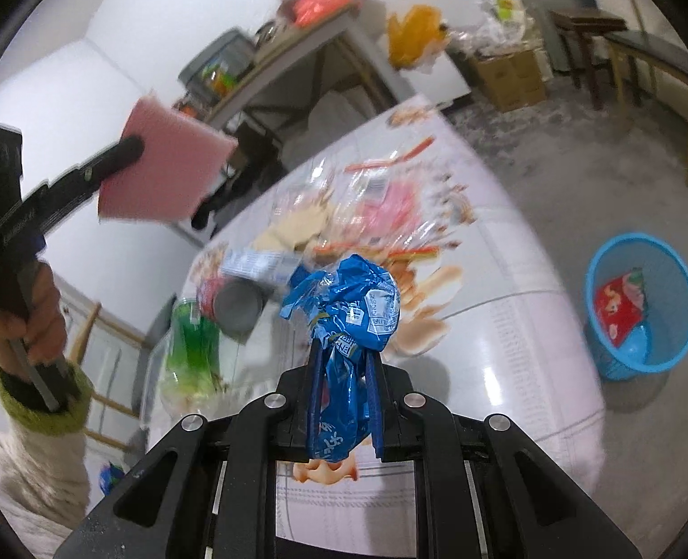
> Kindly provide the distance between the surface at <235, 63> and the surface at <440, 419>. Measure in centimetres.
92.9 cm.
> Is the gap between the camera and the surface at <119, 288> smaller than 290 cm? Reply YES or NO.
YES.
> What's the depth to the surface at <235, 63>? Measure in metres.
0.592 m.
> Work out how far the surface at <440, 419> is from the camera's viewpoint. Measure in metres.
0.064 m.
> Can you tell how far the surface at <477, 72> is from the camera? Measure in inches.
37.4 in.
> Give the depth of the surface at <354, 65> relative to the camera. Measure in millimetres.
1100 mm.
